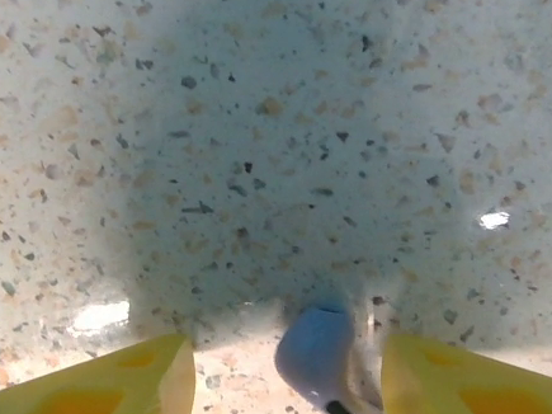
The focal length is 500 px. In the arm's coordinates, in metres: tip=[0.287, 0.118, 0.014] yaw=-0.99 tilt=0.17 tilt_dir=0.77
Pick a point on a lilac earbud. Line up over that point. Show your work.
Lilac earbud: pixel (326, 370)
Where the gripper would land: (287, 358)
Offset right in the picture ≈ 0.007 m
Offset up in the picture ≈ 0.002 m
Picture right, in the arm's axes = (cos(yaw), sin(yaw)) = (cos(-0.99), sin(-0.99)) = (0.549, -0.836)
Picture up, in the arm's axes = (-sin(yaw), cos(yaw)) = (0.836, 0.549)
Move = offset right × picture right + offset up × picture up = 0.007 × (0.549, -0.836) + 0.002 × (0.836, 0.549) = (0.006, -0.005) m
Goal = tip + move = (0.287, 0.118) + (0.006, -0.005) = (0.293, 0.113) m
Distance to move = √(0.006² + (-0.005)²) = 0.008 m
Lined up before moving (within 0.02 m)? 0.008 < 0.02, so yes
